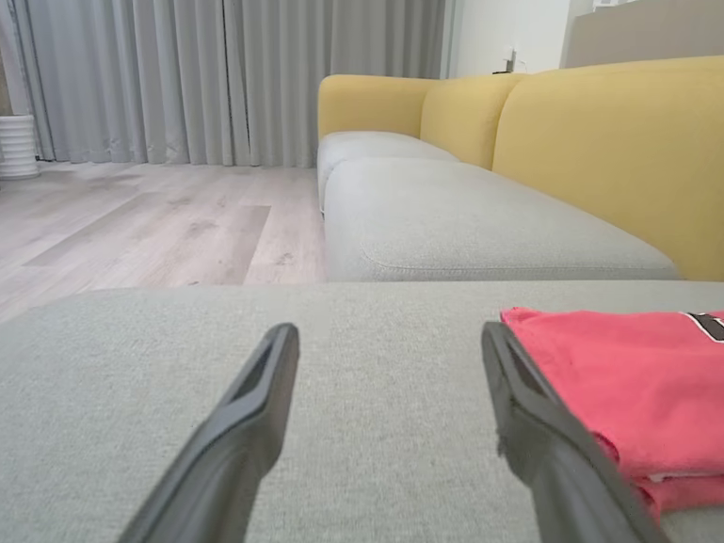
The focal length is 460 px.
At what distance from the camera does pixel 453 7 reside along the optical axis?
323.5 cm

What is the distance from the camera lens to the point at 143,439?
0.821 feet

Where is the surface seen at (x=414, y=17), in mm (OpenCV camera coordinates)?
(390, -1861, 3450)

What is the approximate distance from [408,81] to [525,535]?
2.921 m

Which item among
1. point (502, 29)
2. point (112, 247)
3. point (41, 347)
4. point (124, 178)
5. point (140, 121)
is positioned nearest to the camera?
point (41, 347)

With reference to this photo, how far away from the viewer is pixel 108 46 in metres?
3.315

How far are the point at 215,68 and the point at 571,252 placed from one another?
3372 mm

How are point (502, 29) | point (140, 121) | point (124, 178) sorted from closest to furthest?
point (502, 29) < point (124, 178) < point (140, 121)

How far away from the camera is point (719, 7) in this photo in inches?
42.17

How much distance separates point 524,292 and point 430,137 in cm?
220.3

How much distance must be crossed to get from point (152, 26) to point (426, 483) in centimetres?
385.3

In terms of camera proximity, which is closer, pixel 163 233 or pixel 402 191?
pixel 402 191

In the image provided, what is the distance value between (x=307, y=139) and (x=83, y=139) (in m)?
1.623

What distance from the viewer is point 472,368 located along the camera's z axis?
31.9 cm

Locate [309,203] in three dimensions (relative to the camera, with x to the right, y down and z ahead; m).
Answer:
(-0.279, -0.360, 2.514)

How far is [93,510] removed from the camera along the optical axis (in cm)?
20.5

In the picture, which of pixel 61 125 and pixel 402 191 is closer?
pixel 402 191

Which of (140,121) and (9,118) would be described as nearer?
(9,118)

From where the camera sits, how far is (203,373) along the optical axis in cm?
31.1

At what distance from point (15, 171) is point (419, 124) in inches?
95.48

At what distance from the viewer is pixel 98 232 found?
1905 mm

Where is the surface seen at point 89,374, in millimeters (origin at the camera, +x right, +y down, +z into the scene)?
(-182, 69, 309)

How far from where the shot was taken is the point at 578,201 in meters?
1.113
